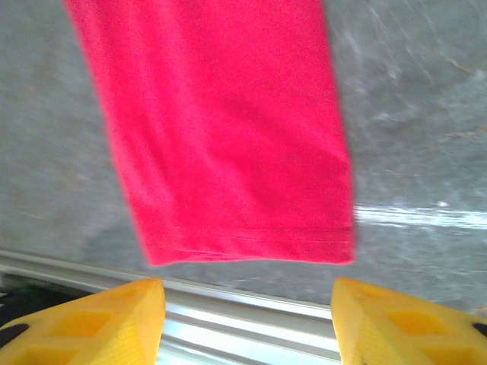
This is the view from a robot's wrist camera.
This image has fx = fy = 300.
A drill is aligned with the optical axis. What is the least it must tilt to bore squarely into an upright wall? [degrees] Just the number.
58
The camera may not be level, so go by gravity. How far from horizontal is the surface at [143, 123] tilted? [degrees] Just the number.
3
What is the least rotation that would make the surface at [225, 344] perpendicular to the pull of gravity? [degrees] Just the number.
2
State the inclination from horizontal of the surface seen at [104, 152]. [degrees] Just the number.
0
